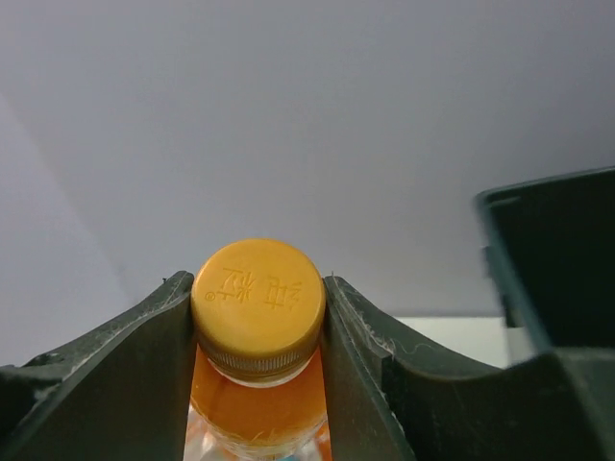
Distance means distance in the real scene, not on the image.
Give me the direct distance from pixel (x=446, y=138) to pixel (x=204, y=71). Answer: Best guess: 39.1cm.
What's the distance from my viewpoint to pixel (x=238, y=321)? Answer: Roughly 11.2cm.
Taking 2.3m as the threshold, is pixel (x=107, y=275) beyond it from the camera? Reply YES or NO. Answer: NO
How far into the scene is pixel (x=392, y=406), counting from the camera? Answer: Close to 6.6cm.
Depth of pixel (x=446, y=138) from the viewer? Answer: Roughly 63.6cm.
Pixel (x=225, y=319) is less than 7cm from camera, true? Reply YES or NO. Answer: NO
